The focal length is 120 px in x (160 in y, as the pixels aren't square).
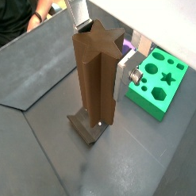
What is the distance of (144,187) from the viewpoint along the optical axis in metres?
0.36

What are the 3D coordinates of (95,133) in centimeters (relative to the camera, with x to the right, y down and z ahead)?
(-0.9, 9.6, 44.5)

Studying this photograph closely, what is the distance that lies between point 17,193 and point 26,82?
34.4cm

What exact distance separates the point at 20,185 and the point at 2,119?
21.8 cm

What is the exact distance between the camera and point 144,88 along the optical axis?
0.48 m

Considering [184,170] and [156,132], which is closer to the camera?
[184,170]

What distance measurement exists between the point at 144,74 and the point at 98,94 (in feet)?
1.36

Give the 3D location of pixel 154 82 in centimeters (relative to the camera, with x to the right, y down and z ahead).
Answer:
(21.8, -4.6, 48.1)

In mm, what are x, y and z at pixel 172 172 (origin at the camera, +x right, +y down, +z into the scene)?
(213, 160, 352)

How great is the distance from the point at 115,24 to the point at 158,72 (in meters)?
0.39

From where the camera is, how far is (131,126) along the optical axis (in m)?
0.46

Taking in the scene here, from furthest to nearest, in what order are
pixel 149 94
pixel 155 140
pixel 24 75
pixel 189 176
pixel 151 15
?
pixel 24 75, pixel 149 94, pixel 155 140, pixel 189 176, pixel 151 15

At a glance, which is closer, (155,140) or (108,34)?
(108,34)

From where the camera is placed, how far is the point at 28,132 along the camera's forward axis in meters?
0.46

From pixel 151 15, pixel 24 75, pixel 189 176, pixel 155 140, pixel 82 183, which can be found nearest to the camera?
pixel 151 15

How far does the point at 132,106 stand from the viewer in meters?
0.49

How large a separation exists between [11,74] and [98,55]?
53.4 cm

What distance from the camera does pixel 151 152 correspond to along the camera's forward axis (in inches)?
15.97

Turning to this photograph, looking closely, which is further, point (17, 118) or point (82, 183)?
point (17, 118)

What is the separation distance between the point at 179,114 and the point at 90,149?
1.117 feet

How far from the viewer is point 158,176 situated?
0.37m

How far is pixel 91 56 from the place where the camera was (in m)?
0.11

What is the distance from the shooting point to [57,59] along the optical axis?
1.942ft
